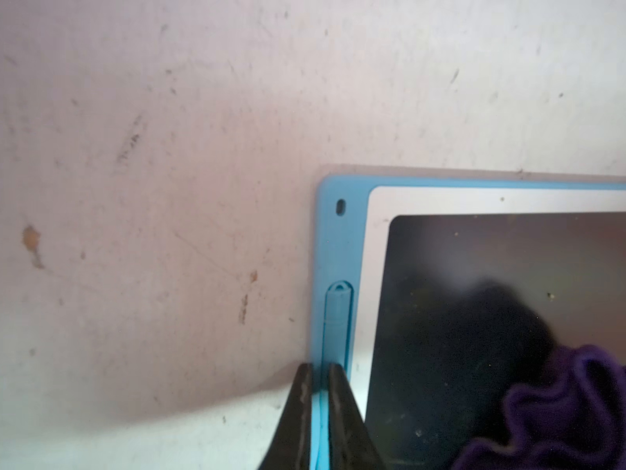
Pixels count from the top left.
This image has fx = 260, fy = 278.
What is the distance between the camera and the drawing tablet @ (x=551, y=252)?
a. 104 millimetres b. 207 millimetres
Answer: a.
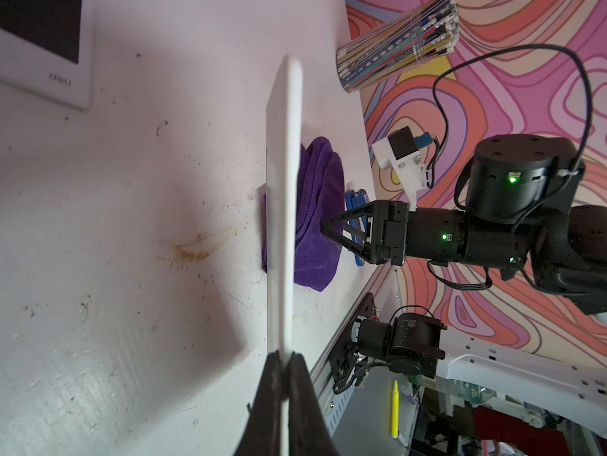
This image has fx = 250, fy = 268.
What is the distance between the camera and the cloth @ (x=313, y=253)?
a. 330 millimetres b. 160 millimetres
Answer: a.
